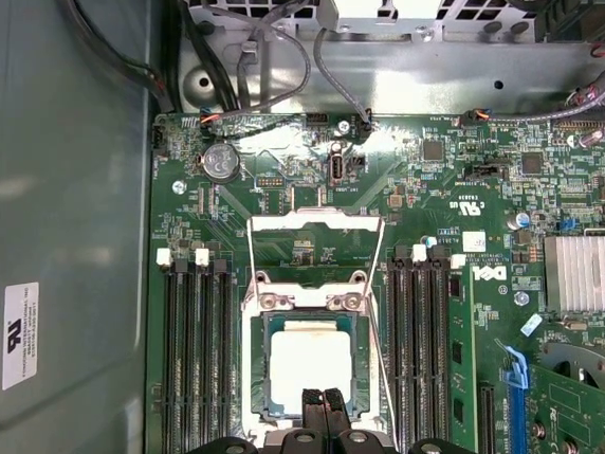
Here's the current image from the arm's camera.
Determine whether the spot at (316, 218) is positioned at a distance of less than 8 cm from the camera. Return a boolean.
False
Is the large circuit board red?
No, the large circuit board is green.
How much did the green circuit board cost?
The photo can't tell us what the circuit board cost.
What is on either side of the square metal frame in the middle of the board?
Rows of long, dark slots are on either side of the metal frame.
